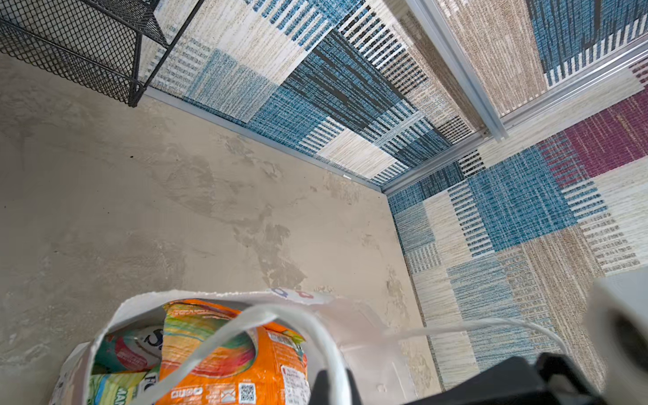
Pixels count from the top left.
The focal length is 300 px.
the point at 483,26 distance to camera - 21.6 inches.
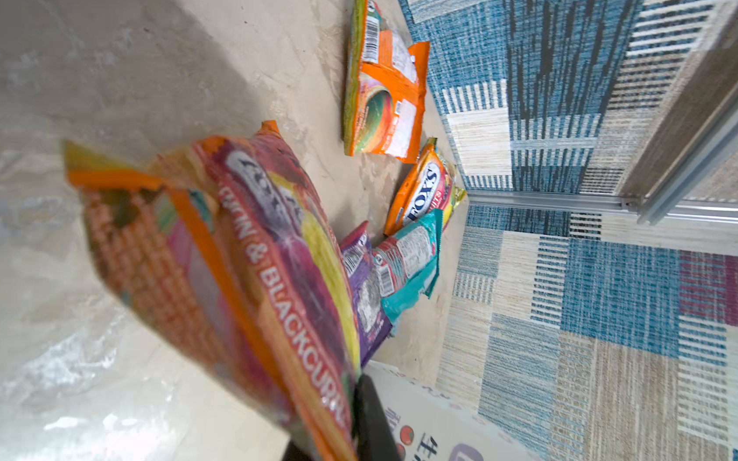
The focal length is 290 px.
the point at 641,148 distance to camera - 23.3 inches.
